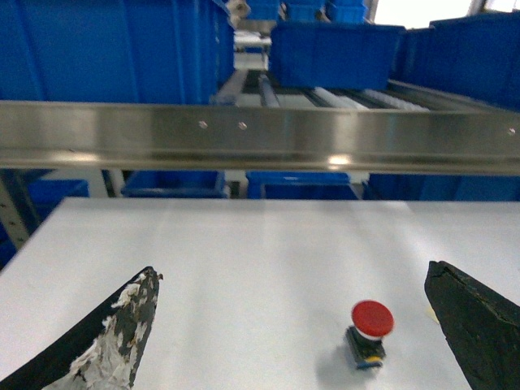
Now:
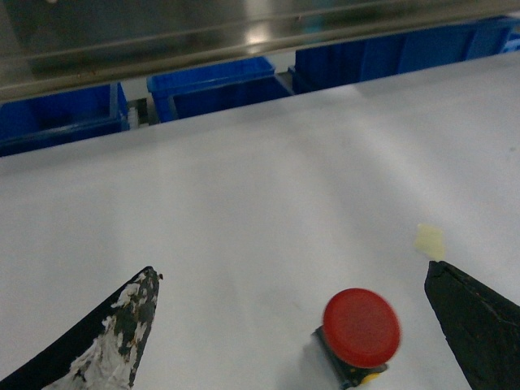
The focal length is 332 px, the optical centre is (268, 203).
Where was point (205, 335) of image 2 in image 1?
[277, 323]
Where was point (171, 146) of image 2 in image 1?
[273, 214]
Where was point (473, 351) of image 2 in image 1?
on the gripper
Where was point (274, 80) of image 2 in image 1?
[348, 187]
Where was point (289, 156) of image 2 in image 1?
[349, 237]
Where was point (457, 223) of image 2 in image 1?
hidden
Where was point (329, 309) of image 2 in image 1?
[356, 306]
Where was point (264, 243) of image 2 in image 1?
[322, 283]
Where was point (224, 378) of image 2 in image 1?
[285, 348]
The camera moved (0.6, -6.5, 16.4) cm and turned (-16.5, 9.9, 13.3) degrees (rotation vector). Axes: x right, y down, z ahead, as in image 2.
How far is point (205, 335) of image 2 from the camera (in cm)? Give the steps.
In image 1: (277, 323)
Lens distortion: small
Corrected for the turn = (277, 323) rotated by (16.5, -9.9, -13.3) degrees = (236, 225)
Shift in y = 225 - 335 = -110 px
Pixels from centre = 225 - 203 = 22 px
Depth = (focal length · move down - pixels from centre · move ahead) / shift = (332 · (-6.5) - 22 · 16.4) / (-110) = (-2158 - 360.8) / (-110) = -2518.8 / (-110) = 22.9 cm
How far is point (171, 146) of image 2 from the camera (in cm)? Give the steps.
In image 1: (273, 214)
Lens distortion: small
Corrected for the turn = (273, 214) rotated by (16.5, -9.9, -13.3) degrees = (206, 122)
Shift in x = 206 - 171 = 35 px
Pixels from centre = 206 - 268 = -62 px
Depth = (focal length · move right - pixels from centre · move ahead) / shift = (332 · 0.6 - (-62) · 16.4) / 35 = (199.2 - (-1016.8)) / 35 = 1216 / 35 = 34.7 cm
